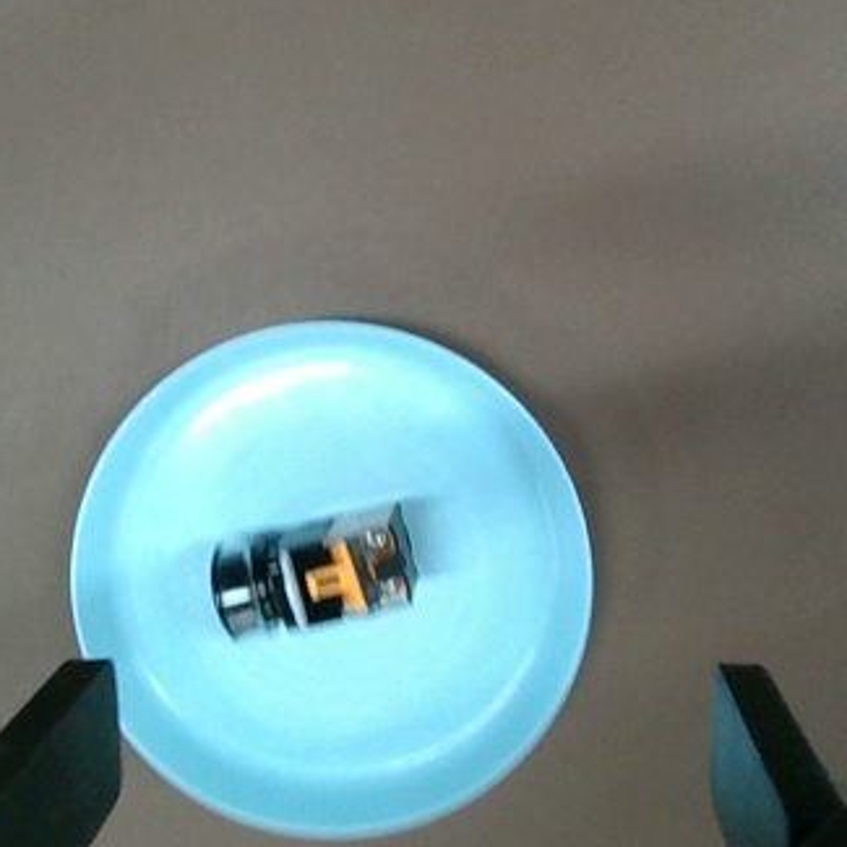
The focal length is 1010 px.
Input: How far up or down in the gripper frame must the TCP shift to be aligned with the plate near (160, 717)? In cm, please. Return JSON. Count up as positive.
Output: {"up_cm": -9.4}
Input: Along the gripper's forward direction, how far do the fingertips have left to the plate near (160, 717)? In cm, please. Return JSON.
Output: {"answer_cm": 19.4}
Input: The plate near (160, 717): left or right of the hand? Return JSON.
Output: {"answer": "left"}
